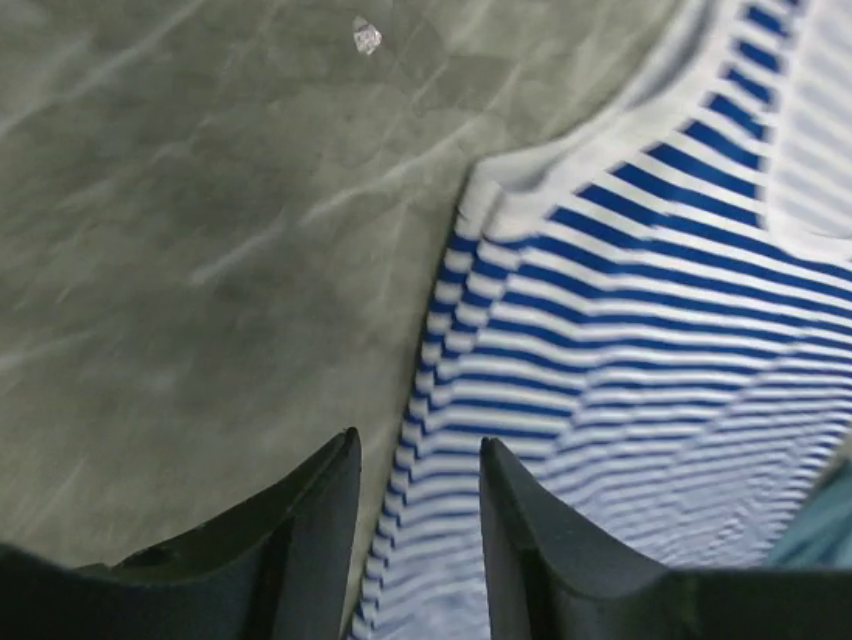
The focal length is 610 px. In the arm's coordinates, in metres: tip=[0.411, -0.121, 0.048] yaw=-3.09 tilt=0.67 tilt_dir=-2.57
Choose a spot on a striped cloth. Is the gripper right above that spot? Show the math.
Striped cloth: pixel (671, 311)
Spot straight below the gripper: (350, 380)
Gap right in the picture ≈ 0.140 m
Gap up in the picture ≈ -0.014 m (measured parallel to the ground, though from here the point appears above the landing spot)
Picture right, in the arm's axes = (cos(yaw), sin(yaw)) = (cos(-3.09), sin(-3.09)) = (-0.999, -0.052)
Picture up, in the arm's axes = (-sin(yaw), cos(yaw)) = (0.052, -0.999)
Move = gap right × picture right + gap up × picture up = 0.140 × (-0.999, -0.052) + (-0.014) × (0.052, -0.999) = (-0.141, 0.007) m
Goal = tip + move = (0.411, -0.121) + (-0.141, 0.007) = (0.270, -0.114) m
Distance to move = √((-0.141)² + 0.007²) = 0.141 m
Lined up (within 0.02 m)? 0.141 ≥ 0.02, so no
